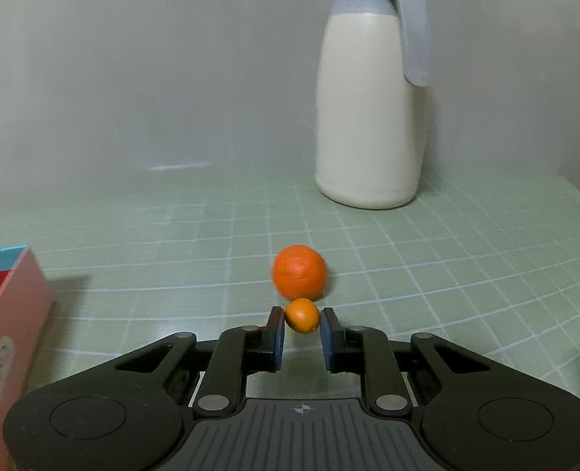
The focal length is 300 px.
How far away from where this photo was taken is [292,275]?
0.664 ft

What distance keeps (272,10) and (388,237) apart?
32.5 centimetres

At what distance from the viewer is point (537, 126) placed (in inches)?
16.06

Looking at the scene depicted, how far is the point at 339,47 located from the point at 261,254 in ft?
0.709

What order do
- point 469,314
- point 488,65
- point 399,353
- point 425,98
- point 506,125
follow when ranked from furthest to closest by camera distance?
point 506,125 → point 488,65 → point 425,98 → point 469,314 → point 399,353

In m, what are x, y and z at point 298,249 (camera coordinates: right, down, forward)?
(0.006, 0.010, 0.212)

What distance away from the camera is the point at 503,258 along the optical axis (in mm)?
248

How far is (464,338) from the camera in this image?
17.6 cm

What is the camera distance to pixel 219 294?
22.6 cm

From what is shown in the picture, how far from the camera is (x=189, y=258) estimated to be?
0.267 metres

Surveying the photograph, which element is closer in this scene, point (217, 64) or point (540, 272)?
point (540, 272)

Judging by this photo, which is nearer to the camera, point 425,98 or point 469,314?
point 469,314

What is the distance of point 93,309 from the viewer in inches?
8.19

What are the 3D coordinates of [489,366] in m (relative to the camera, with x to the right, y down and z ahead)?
(0.057, 0.037, 0.067)

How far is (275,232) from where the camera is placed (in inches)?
11.86

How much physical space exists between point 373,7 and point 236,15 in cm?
19.3

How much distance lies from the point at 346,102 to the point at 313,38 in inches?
5.87

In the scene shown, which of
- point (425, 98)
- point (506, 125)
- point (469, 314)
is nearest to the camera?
point (469, 314)

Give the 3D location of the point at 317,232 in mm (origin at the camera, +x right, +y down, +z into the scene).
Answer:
(27, -3, 297)

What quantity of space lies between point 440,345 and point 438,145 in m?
0.429

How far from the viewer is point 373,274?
0.791 feet

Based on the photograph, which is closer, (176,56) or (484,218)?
(484,218)

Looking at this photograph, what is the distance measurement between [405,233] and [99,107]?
1.484ft
